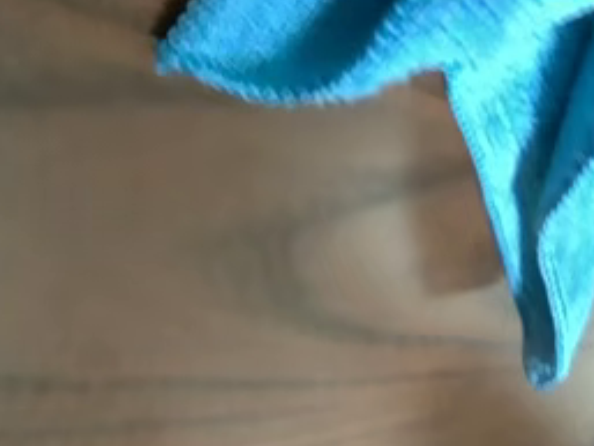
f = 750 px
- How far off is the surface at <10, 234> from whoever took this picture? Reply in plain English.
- Somewhere near 13.3 cm.
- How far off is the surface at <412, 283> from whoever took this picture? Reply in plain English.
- Somewhere near 22.5 cm.
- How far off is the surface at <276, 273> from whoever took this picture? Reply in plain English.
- Somewhere near 18.3 cm.
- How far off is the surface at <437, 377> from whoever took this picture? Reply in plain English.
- Somewhere near 27.2 cm.
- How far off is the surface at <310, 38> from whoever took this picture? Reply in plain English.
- Somewhere near 13.2 cm.
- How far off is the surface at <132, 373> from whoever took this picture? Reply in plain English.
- Somewhere near 17.4 cm.
